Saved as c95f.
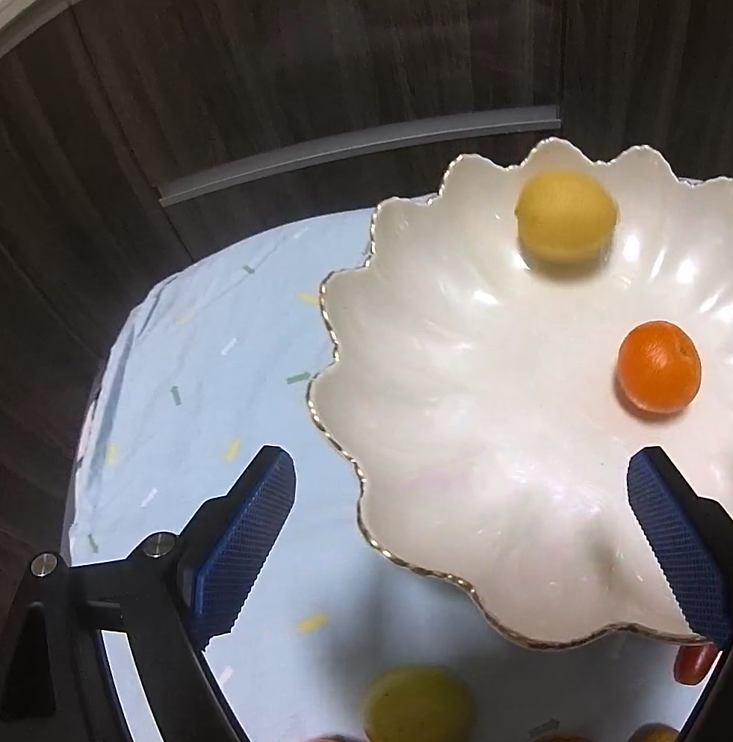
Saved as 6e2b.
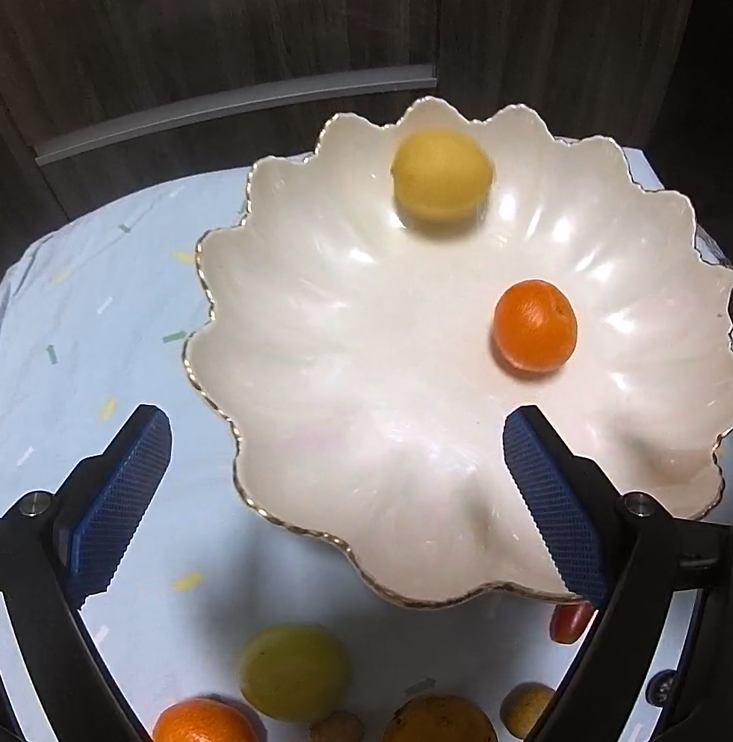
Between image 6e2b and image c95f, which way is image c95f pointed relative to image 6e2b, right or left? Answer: Left
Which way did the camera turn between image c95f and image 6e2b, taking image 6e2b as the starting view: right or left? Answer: Left
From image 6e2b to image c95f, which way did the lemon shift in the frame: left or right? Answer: Right
